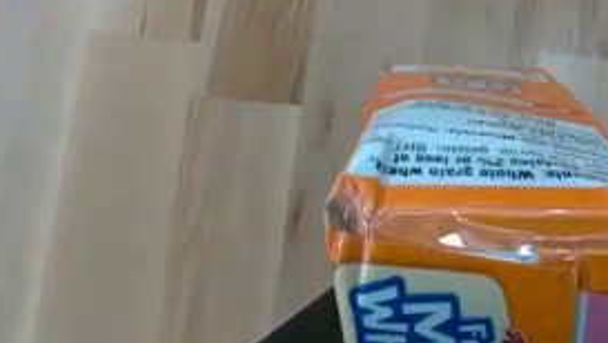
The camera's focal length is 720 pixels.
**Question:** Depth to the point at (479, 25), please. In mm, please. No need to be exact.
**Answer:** 275 mm

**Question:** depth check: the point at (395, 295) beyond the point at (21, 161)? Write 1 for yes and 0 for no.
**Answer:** 0

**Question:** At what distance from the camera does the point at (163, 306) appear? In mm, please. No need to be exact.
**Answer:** 284 mm

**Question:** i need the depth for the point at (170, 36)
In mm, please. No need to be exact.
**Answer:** 300 mm

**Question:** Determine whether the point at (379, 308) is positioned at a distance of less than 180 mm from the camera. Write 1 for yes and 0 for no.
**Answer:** 1

